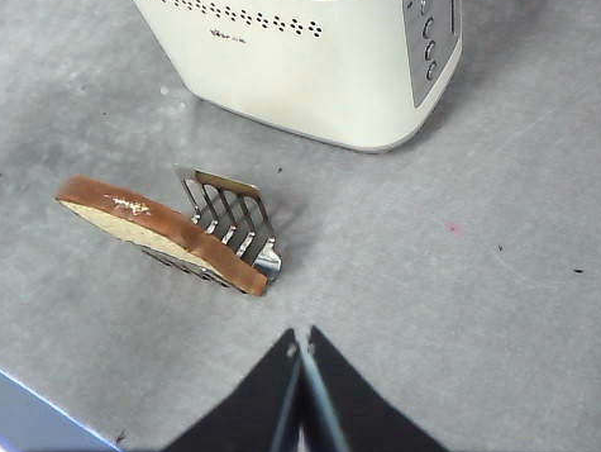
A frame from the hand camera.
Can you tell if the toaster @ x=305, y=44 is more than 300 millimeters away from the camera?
yes

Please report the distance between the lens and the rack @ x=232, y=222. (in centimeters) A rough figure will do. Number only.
48

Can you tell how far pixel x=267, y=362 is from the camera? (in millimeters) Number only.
109

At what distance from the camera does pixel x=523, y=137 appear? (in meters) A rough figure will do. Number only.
0.46

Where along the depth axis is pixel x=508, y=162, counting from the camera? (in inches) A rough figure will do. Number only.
18

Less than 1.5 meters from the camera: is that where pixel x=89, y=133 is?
yes

